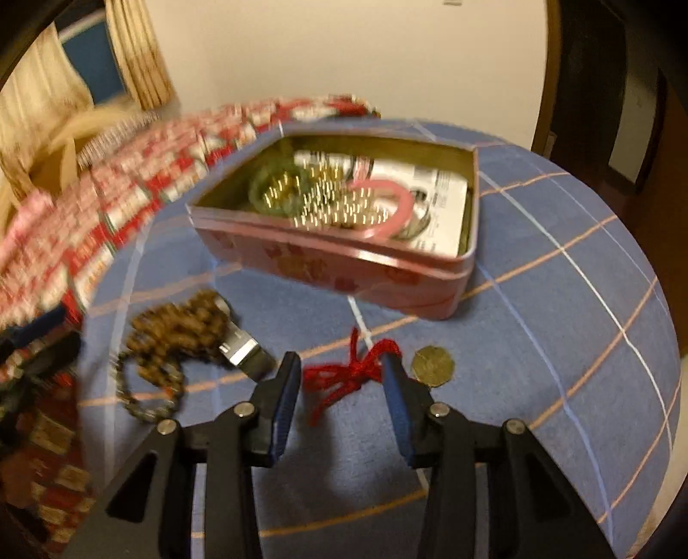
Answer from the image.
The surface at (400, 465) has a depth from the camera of 0.099 metres.
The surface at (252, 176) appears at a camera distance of 0.229 metres.
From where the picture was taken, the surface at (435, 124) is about 0.313 metres away.
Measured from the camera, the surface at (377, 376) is 0.125 metres away.
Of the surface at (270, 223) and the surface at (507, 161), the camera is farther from the surface at (507, 161).
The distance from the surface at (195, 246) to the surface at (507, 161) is 0.357 metres.
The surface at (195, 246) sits 0.211 metres from the camera.
